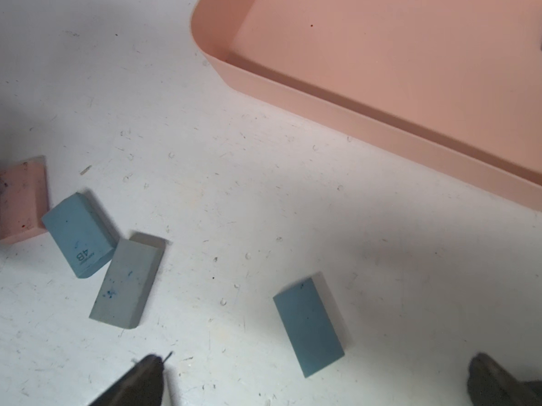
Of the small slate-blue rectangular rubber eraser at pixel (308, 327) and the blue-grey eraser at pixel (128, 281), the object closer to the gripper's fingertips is the small slate-blue rectangular rubber eraser.
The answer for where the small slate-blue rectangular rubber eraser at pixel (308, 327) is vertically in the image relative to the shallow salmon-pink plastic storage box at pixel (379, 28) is down.
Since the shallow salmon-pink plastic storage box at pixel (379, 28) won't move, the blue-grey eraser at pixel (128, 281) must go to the right in the image to meet it.
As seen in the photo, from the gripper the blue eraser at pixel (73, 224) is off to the left.
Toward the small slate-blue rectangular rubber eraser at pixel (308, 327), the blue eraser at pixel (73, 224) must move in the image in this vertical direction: down.
